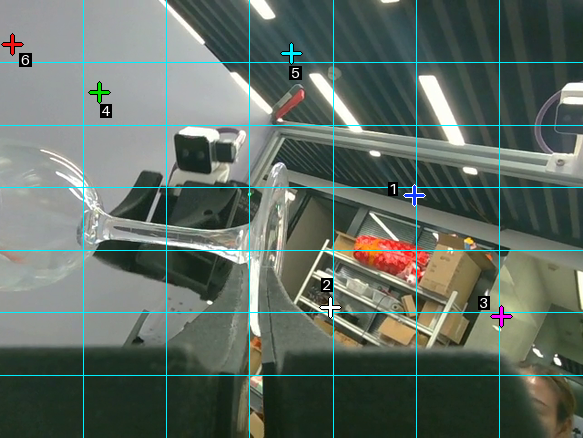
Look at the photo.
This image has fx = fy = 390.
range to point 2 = 4.92 meters.
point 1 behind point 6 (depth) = 4.56 meters.
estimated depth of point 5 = 3.29 meters.
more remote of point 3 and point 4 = Point 3.
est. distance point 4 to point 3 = 4.90 meters.
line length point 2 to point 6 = 4.64 meters.
